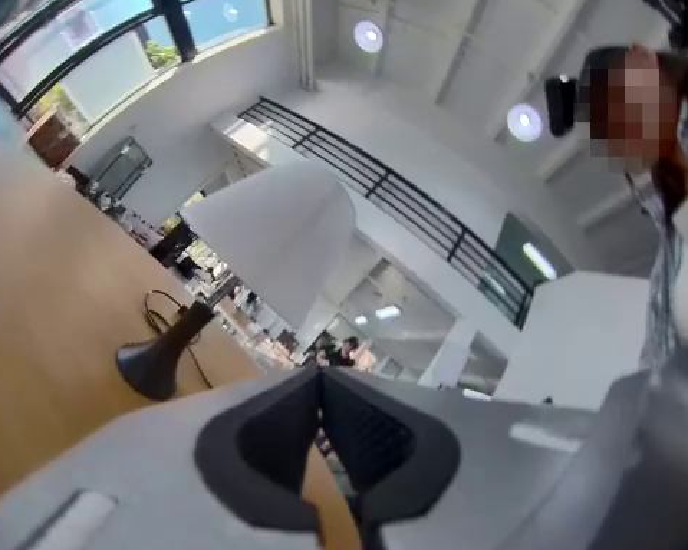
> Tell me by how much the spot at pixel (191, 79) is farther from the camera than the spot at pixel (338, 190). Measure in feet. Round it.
6
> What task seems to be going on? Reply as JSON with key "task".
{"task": "unclear; the gripper is near a table with a lamp on it"}
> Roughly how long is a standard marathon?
About 42 kilometres
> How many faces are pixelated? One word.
One
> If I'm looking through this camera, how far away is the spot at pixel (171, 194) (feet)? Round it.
10
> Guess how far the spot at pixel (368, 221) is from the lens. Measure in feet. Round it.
9
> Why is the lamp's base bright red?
It isn't red; it's black.
